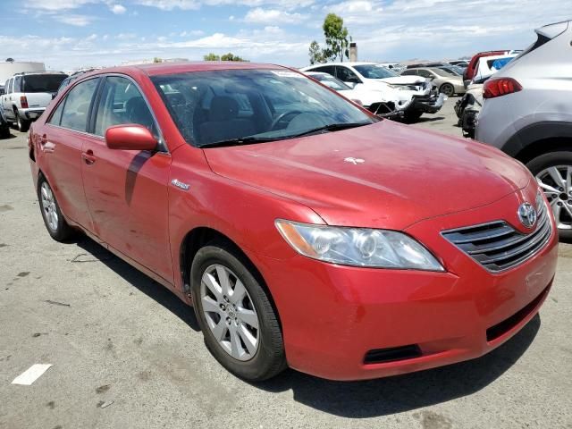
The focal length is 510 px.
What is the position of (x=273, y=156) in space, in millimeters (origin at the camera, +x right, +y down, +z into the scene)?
(-68, -300, 2676)

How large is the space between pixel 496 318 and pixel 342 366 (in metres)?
0.69

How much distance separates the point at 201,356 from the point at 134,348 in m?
0.44

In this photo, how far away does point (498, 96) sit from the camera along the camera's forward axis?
4.37m

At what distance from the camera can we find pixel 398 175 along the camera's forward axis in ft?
7.92

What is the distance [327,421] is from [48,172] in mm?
3476

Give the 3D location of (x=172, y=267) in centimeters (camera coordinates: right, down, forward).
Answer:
(-65, 31, 295)

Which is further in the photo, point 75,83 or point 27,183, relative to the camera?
point 27,183

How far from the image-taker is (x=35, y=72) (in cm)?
1748

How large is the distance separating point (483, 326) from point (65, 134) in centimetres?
351

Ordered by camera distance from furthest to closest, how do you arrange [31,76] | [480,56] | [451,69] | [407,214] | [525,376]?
[451,69], [31,76], [480,56], [525,376], [407,214]

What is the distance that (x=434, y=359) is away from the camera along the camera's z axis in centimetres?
215

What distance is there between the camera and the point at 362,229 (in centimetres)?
207

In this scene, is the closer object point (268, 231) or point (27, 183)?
point (268, 231)

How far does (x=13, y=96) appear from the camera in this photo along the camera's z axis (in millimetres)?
17094

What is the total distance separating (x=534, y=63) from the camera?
13.9 ft

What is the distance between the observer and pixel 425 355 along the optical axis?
2146mm

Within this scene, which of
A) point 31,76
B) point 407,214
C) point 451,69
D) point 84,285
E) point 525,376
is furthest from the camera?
point 451,69

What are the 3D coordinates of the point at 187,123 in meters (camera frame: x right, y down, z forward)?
(-0.58, -0.53, 2.99)

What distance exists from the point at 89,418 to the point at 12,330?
1.28 m

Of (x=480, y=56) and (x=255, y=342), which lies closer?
(x=255, y=342)

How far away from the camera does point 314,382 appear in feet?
8.54

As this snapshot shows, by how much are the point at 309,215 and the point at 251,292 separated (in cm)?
49
